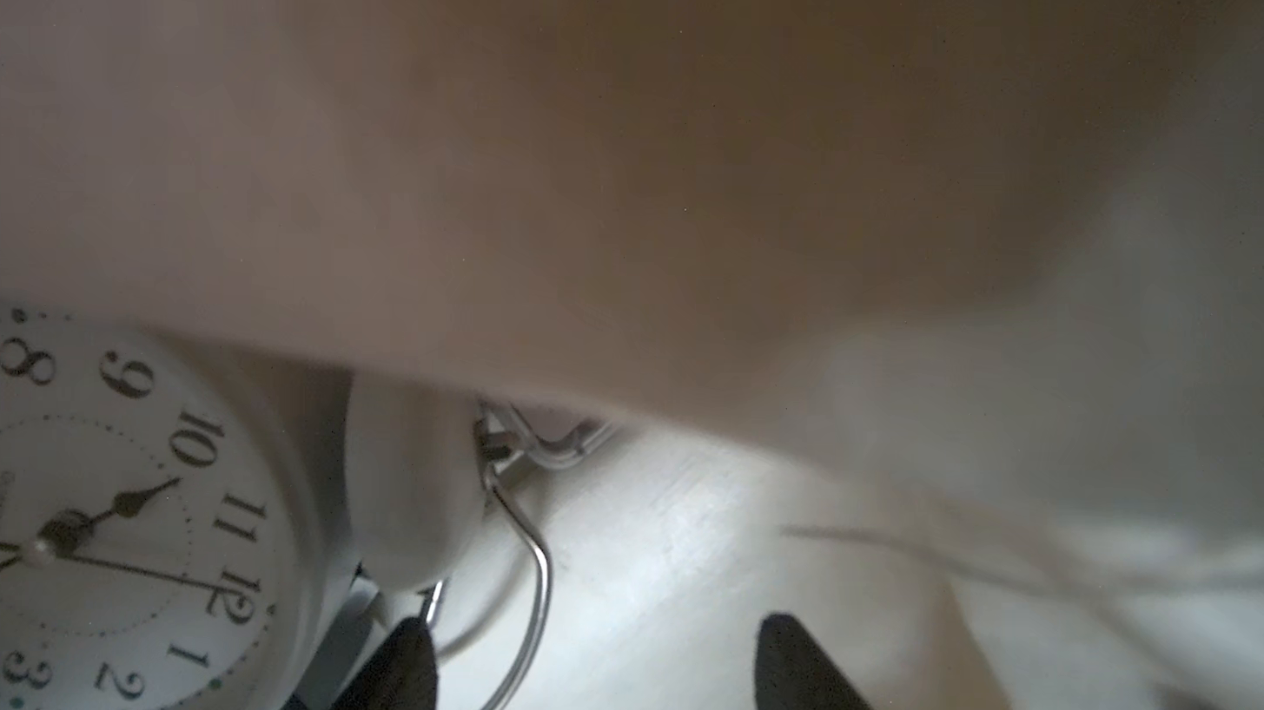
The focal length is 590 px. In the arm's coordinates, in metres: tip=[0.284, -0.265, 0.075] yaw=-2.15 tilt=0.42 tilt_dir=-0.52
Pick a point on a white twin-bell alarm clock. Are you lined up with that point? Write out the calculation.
White twin-bell alarm clock: pixel (38, 526)
Where the gripper would land: (599, 504)
Offset right in the image ~ -0.109 m
Offset up in the image ~ 0.012 m (measured in the arm's xy plane; from this camera angle, the point appears below the landing spot)
Image right, in the arm's axes = (cos(yaw), sin(yaw)) = (cos(-2.15), sin(-2.15)) = (-0.547, -0.837)
Image up, in the arm's axes = (-sin(yaw), cos(yaw)) = (0.837, -0.547)
Move = offset right * image right + offset up * image up = -0.109 * (-0.547, -0.837) + 0.012 * (0.837, -0.547) = (0.070, 0.085) m
Goal = tip + move = (0.284, -0.265) + (0.070, 0.085) = (0.354, -0.180) m
Distance to move = sqrt(0.070**2 + 0.085**2) = 0.110 m
Lined up (within 0.02 m)? 0.110 >= 0.02, so no
